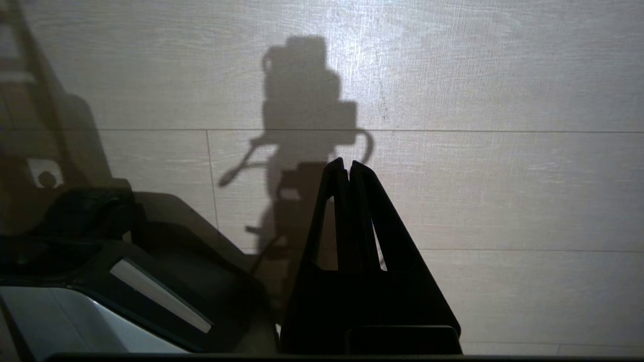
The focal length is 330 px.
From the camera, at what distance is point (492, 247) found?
0.524 m

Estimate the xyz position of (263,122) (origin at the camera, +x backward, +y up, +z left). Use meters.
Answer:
(-0.460, 0.081, 0.085)

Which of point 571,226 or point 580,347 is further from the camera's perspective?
point 580,347

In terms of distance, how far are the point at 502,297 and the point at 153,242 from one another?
596 mm

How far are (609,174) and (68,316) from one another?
2.242ft

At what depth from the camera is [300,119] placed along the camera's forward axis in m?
0.458

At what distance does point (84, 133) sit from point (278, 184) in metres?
0.287

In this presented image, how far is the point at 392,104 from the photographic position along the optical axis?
1.476ft

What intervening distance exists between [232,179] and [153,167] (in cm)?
11.7

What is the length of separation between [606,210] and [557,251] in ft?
0.305

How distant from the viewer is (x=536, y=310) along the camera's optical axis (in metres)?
0.568

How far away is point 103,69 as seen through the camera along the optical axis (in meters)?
0.435

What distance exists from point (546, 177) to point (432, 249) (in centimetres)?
19.9

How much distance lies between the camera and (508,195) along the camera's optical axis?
0.494 metres

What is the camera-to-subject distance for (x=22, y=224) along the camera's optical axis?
514 mm

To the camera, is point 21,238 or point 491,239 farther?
point 491,239

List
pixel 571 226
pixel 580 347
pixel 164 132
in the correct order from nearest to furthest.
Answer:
pixel 164 132, pixel 571 226, pixel 580 347

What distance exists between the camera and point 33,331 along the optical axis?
0.920 ft

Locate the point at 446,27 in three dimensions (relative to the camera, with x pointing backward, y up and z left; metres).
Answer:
(-0.415, 0.196, -0.157)

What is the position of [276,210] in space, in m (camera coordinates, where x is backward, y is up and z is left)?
(-0.506, -0.047, 0.072)

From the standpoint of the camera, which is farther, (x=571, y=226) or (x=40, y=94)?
(x=571, y=226)

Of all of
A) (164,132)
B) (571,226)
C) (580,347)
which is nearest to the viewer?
(164,132)

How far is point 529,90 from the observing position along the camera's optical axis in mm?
440
